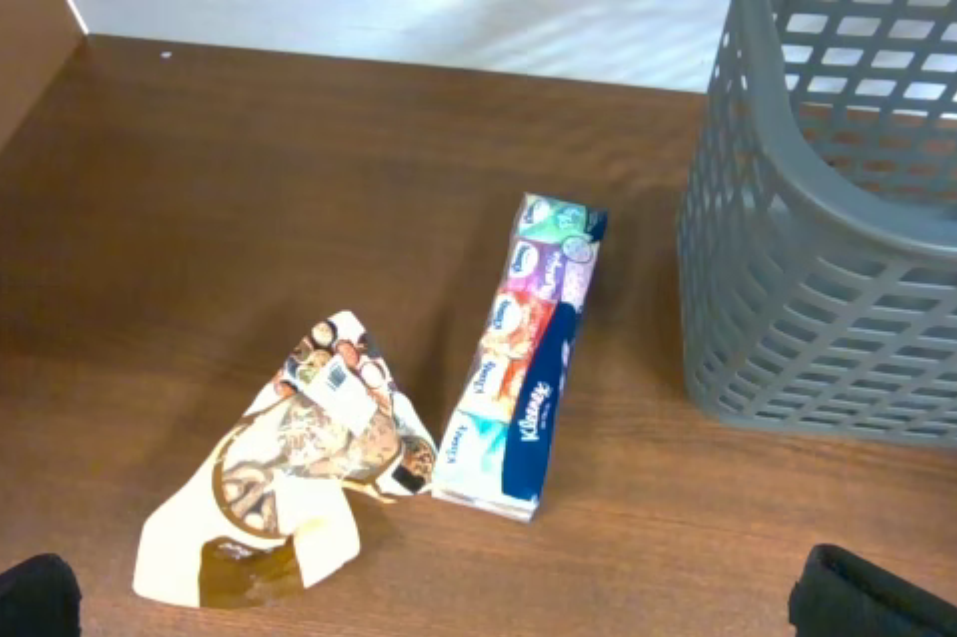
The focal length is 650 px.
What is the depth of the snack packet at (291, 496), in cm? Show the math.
Real size ≈ 19.3 cm
Endpoints: (198, 605), (392, 380)
Size in pixels = √((392 - 198)² + (605 - 380)²) = 297 px
Distance from the camera = focal length · real size / size in pixels = 650 · 19.3 / 297 = 42.2 cm
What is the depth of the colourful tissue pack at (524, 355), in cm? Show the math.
Real size ≈ 6.6 cm
Endpoints: (480, 343), (567, 367)
Size in pixels = √((567 - 480)² + (367 - 343)²) = 90 px
Distance from the camera = focal length · real size / size in pixels = 650 · 6.6 / 90 = 47.7 cm
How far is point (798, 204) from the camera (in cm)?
26.5
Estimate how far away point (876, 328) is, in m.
0.33
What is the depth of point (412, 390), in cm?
52.3
